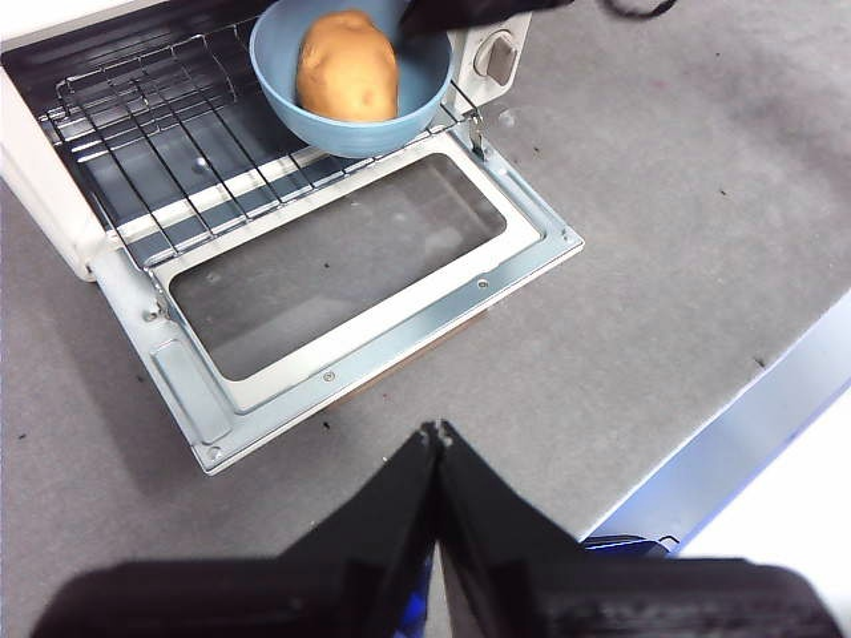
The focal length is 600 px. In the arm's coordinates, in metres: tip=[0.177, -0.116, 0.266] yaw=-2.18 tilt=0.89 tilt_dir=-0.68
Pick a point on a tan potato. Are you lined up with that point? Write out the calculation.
Tan potato: pixel (347, 80)
Where the gripper would land if lowered vertically: (400, 600)
Offset right in the picture ≈ -0.041 m
Offset up in the picture ≈ 0.269 m
Picture right, in the arm's axes = (cos(yaw), sin(yaw)) = (cos(-2.18), sin(-2.18)) = (-0.572, -0.820)
Picture up, in the arm's axes = (-sin(yaw), cos(yaw)) = (0.820, -0.572)
Move = offset right × picture right + offset up × picture up = -0.041 × (-0.572, -0.820) + 0.269 × (0.820, -0.572) = (0.244, -0.120) m
Target = tip + move = (0.177, -0.116) + (0.244, -0.120) = (0.421, -0.236) m
Distance to move = √(0.244² + (-0.120)²) = 0.272 m
Lined up (within 0.02 m)? 0.272 ≥ 0.02, so no
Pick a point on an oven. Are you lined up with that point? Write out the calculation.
Oven: pixel (273, 271)
Where the gripper would land if lowered vertically: (400, 600)
Offset right in the picture ≈ -0.099 m
Offset up in the picture ≈ 0.219 m
Picture right, in the arm's axes = (cos(yaw), sin(yaw)) = (cos(-2.18), sin(-2.18)) = (-0.572, -0.820)
Picture up, in the arm's axes = (-sin(yaw), cos(yaw)) = (0.820, -0.572)
Move = offset right × picture right + offset up × picture up = -0.099 × (-0.572, -0.820) + 0.219 × (0.820, -0.572) = (0.236, -0.044) m
Target = tip + move = (0.177, -0.116) + (0.236, -0.044) = (0.413, -0.160) m
Distance to move = √(0.236² + (-0.044)²) = 0.240 m
Lined up (within 0.02 m)? 0.240 ≥ 0.02, so no
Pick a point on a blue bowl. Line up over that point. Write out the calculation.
Blue bowl: pixel (423, 59)
Where the gripper would land if lowered vertically: (400, 600)
Offset right in the picture ≈ 0.005 m
Offset up in the picture ≈ 0.322 m
Picture right, in the arm's axes = (cos(yaw), sin(yaw)) = (cos(-2.18), sin(-2.18)) = (-0.572, -0.820)
Picture up, in the arm's axes = (-sin(yaw), cos(yaw)) = (0.820, -0.572)
Move = offset right × picture right + offset up × picture up = 0.005 × (-0.572, -0.820) + 0.322 × (0.820, -0.572) = (0.261, -0.188) m
Target = tip + move = (0.177, -0.116) + (0.261, -0.188) = (0.438, -0.304) m
Distance to move = √(0.261² + (-0.188)²) = 0.322 m
Already lined up (within 0.02 m)? 0.322 ≥ 0.02, so no
